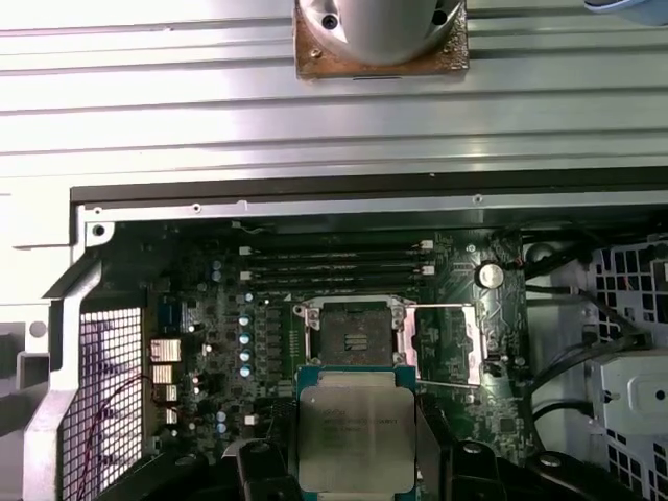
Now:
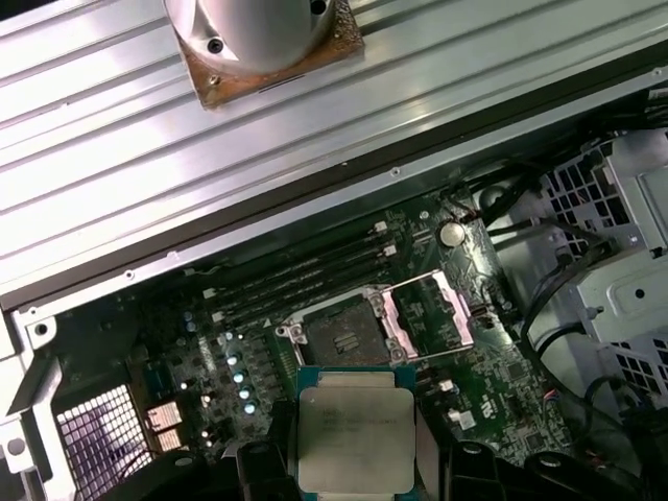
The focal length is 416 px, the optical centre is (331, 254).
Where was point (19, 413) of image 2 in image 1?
[50, 300]
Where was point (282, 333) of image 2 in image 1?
[298, 312]
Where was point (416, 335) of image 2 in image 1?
[424, 358]
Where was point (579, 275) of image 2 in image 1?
[606, 356]
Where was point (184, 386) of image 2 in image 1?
[191, 329]
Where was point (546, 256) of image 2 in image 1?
[573, 328]
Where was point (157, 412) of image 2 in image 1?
[159, 344]
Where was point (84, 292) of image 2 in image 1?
[150, 210]
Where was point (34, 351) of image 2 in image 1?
[86, 248]
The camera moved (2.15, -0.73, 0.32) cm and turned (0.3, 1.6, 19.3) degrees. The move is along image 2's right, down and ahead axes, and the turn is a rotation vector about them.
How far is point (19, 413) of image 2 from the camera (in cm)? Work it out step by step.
Match in image 1: (50, 300)
Lens distortion: small
With the camera's turn undone = (50, 300) rotated by (-0.3, -1.6, -19.3) degrees = (65, 397)
Disparity in x = 65 - 19 = 46 px
Pixels from centre = 65 - 331 = -266 px
Depth = (focal length * move right - pixels from centre * move ahead) / disparity = (416 * 2.15 - (-266) * 0.32) / 46 = (894.4 - (-85.12)) / 46 = 979.52 / 46 = 21.3 cm
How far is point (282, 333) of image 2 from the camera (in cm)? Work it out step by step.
Match in image 1: (298, 312)
Lens distortion: small
With the camera's turn undone = (298, 312) rotated by (-0.3, -1.6, -19.3) degrees = (308, 324)
Disparity in x = 308 - 282 = 26 px
Pixels from centre = 308 - 331 = -23 px
Depth = (focal length * move right - pixels from centre * move ahead) / disparity = (416 * 2.15 - (-23) * 0.32) / 26 = (894.4 - (-7.36)) / 26 = 901.76 / 26 = 34.7 cm
